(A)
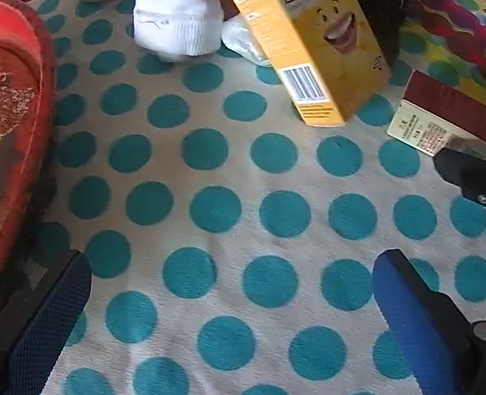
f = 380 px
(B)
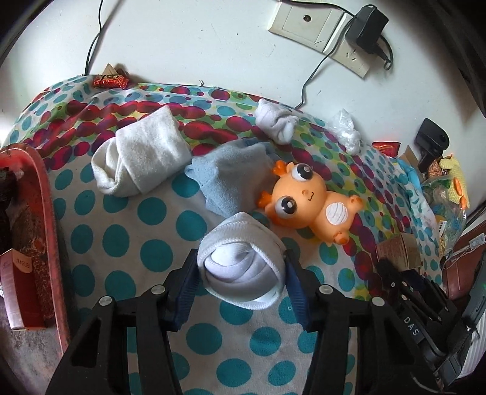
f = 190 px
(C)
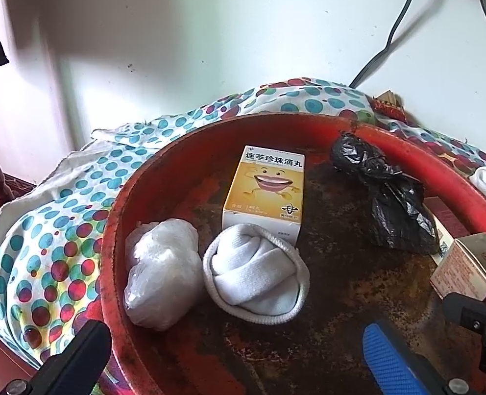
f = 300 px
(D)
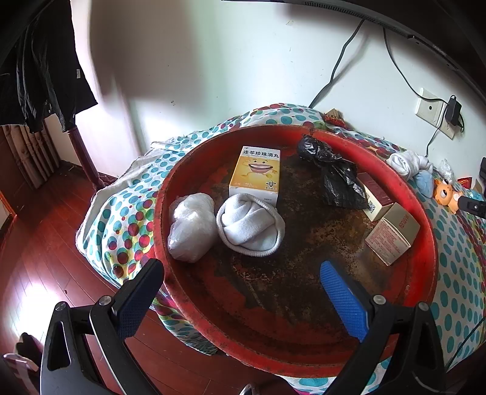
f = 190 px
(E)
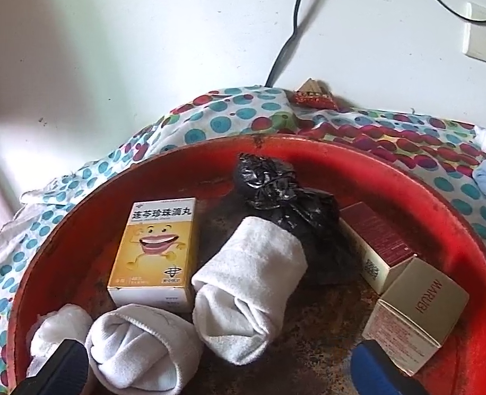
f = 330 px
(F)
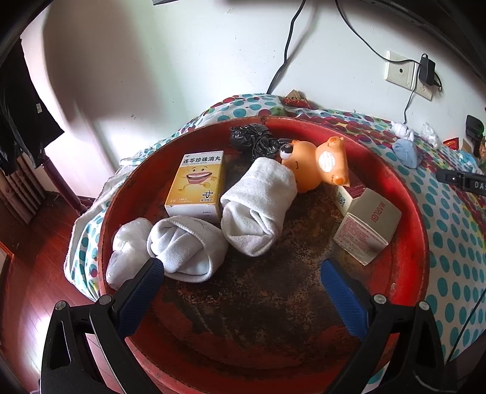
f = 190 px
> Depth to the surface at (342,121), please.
13 inches.
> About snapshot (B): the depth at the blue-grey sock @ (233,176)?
5 inches.
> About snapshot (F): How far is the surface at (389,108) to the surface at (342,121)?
7 inches.
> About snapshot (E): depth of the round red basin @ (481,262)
7 inches.
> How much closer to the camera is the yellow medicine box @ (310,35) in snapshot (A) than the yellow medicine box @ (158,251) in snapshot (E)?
2 inches.
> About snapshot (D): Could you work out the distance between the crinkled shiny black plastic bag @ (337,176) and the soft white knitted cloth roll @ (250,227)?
6 inches.
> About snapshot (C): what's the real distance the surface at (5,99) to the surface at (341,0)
42 inches.
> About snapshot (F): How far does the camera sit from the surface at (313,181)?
7 inches.
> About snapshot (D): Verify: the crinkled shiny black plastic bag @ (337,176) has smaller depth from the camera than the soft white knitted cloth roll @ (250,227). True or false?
False.
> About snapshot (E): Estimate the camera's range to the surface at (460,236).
8 inches.
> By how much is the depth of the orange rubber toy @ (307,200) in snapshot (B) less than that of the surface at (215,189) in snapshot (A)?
2 inches.
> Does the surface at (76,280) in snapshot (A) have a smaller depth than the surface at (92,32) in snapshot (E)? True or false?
True.
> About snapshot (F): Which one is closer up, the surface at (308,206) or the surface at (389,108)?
The surface at (308,206).
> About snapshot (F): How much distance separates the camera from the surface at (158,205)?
8 inches.
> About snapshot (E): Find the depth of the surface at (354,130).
16 inches.
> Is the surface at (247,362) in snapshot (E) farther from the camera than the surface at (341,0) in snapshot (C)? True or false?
False.
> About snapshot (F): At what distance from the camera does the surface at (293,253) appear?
6 inches.
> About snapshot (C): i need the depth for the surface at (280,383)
5 inches.
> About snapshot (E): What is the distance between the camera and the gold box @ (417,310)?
6 inches.
